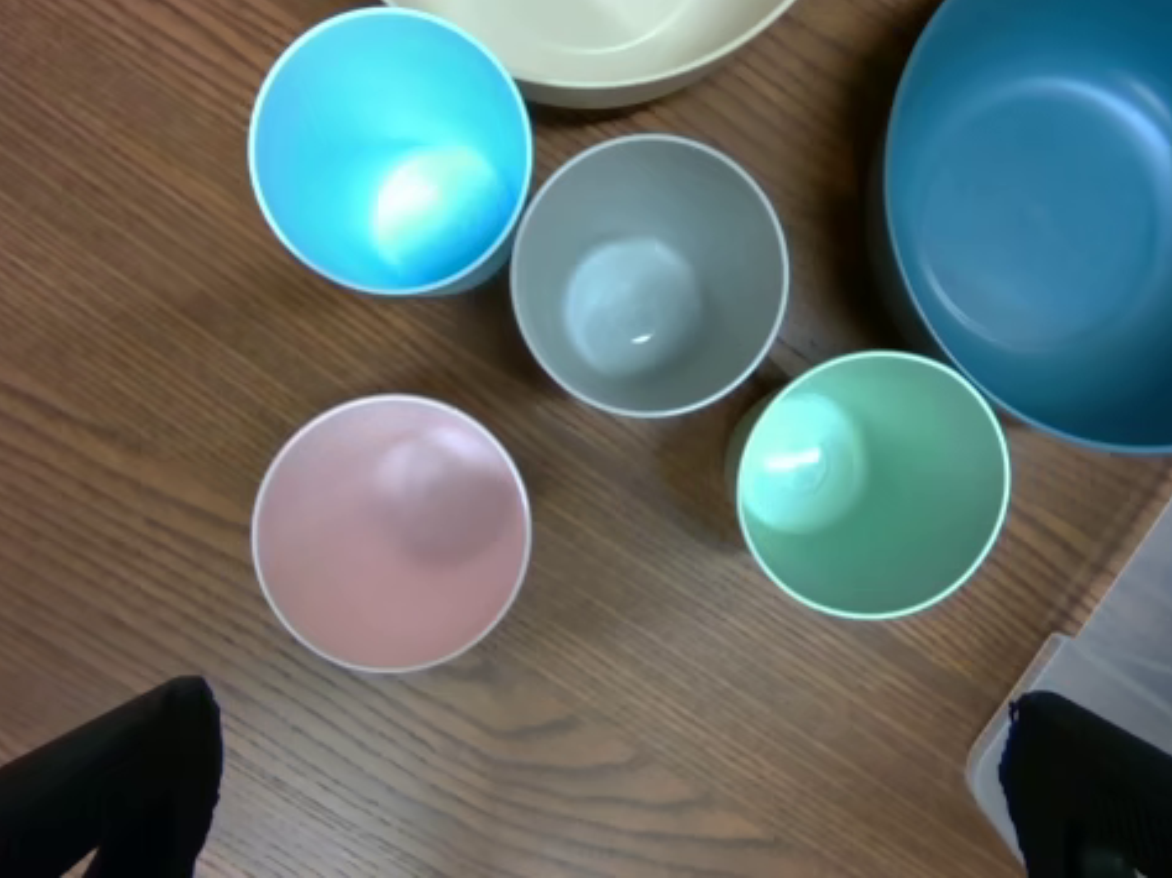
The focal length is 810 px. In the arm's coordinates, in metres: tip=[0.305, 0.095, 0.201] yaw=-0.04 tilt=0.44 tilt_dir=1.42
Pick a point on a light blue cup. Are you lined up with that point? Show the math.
Light blue cup: at (386, 134)
Where the gripper would land: (588, 512)
Error right in the picture ≈ -0.072 m
Error up in the picture ≈ 0.133 m
Picture right, in the arm's axes = (cos(yaw), sin(yaw)) = (cos(-0.04), sin(-0.04)) = (0.999, -0.040)
Picture up, in the arm's axes = (-sin(yaw), cos(yaw)) = (0.040, 0.999)
Move = error right · picture right + error up · picture up = -0.072 · (0.999, -0.040) + 0.133 · (0.040, 0.999) = (-0.067, 0.136) m
New position = tip + move = (0.305, 0.095) + (-0.067, 0.136) = (0.238, 0.231) m
Length of the move = √((-0.067)² + 0.136²) = 0.152 m
Lined up (within 0.02 m)? 0.152 ≥ 0.02, so no
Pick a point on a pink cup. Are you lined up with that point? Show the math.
Pink cup: at (394, 528)
Where the gripper would land: (588, 512)
Error right in the picture ≈ -0.072 m
Error up in the picture ≈ -0.005 m
Picture right, in the arm's axes = (cos(yaw), sin(yaw)) = (cos(-0.04), sin(-0.04)) = (0.999, -0.040)
Picture up, in the arm's axes = (-sin(yaw), cos(yaw)) = (0.040, 0.999)
Move = error right · picture right + error up · picture up = -0.072 · (0.999, -0.040) + (-0.005) · (0.040, 0.999) = (-0.072, -0.002) m
New position = tip + move = (0.305, 0.095) + (-0.072, -0.002) = (0.233, 0.093) m
Length of the move = √((-0.072)² + (-0.002)²) = 0.072 m
Lined up (within 0.02 m)? 0.072 ≥ 0.02, so no
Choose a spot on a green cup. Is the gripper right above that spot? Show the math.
Green cup: at (871, 461)
Where the gripper would land: (588, 512)
Error right in the picture ≈ 0.106 m
Error up in the picture ≈ 0.020 m
Picture right, in the arm's axes = (cos(yaw), sin(yaw)) = (cos(-0.04), sin(-0.04)) = (0.999, -0.040)
Picture up, in the arm's axes = (-sin(yaw), cos(yaw)) = (0.040, 0.999)
Move = error right · picture right + error up · picture up = 0.106 · (0.999, -0.040) + 0.020 · (0.040, 0.999) = (0.107, 0.016) m
New position = tip + move = (0.305, 0.095) + (0.107, 0.016) = (0.412, 0.111) m
Length of the move = √(0.107² + 0.016²) = 0.108 m
Lined up (within 0.02 m)? 0.108 ≥ 0.02, so no
